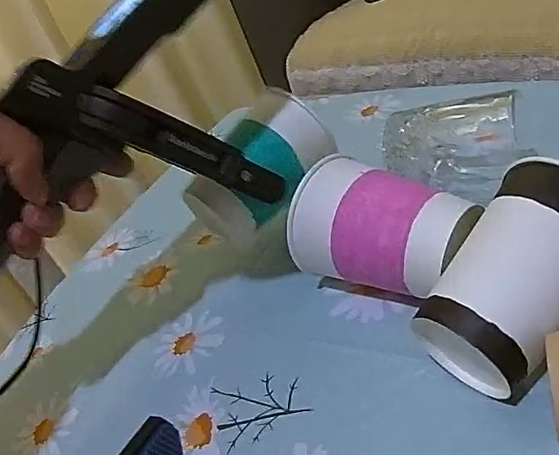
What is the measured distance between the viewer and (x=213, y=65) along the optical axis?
3.886 ft

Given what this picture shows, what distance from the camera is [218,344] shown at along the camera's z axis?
32.1cm

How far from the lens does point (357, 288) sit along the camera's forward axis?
30.6 centimetres

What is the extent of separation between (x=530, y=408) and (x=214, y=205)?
20.9 cm

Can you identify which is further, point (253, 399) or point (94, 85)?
point (253, 399)

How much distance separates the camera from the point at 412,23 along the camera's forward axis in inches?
31.94

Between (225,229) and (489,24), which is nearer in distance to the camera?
(225,229)

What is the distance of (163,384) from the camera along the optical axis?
1.029 feet

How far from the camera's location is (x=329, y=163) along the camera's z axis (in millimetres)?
291

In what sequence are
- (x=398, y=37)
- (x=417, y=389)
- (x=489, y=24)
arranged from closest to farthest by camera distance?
(x=417, y=389) < (x=489, y=24) < (x=398, y=37)

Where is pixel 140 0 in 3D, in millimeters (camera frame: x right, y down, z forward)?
(-75, -114, 239)

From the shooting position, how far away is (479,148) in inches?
10.70

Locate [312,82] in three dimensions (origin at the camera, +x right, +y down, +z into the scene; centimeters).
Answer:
(5.5, -27.1, 94.2)

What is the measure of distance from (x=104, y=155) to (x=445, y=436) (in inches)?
8.49

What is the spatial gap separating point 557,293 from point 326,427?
0.415ft

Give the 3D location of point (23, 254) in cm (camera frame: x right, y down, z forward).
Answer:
(-14.0, 1.1, 25.6)

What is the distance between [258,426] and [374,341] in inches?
3.01

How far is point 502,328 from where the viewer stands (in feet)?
0.587

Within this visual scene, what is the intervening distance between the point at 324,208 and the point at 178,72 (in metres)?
0.942

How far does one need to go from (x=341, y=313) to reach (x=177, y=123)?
0.462 ft

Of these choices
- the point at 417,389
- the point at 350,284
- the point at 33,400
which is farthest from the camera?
the point at 33,400

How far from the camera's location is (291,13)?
960 millimetres

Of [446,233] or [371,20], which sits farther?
[371,20]
